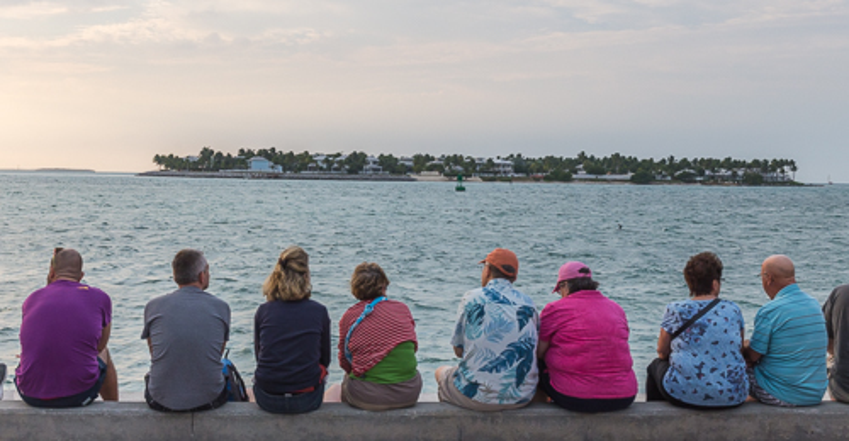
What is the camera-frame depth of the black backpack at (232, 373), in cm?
481.8
